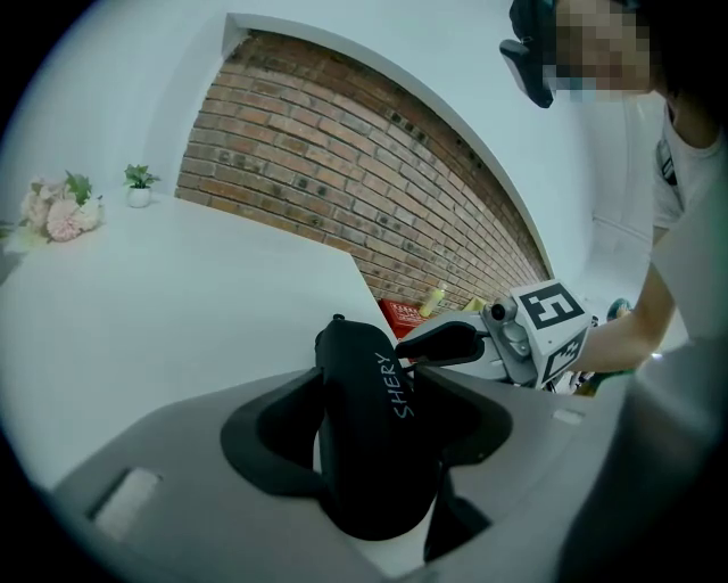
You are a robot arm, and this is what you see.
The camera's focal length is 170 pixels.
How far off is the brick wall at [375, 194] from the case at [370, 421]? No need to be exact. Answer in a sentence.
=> I get 74 centimeters.
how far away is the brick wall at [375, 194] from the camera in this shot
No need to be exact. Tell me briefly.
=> Depth: 66 centimeters.
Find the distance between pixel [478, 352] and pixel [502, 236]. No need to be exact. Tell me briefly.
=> Best guess: 128 centimeters.
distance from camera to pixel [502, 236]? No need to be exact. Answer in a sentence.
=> The depth is 101 centimeters.
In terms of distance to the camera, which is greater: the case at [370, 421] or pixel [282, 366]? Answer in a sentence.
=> My answer is pixel [282, 366].
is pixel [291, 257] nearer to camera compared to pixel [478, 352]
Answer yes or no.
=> No
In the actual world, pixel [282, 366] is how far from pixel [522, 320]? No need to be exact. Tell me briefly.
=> roughly 23 centimeters
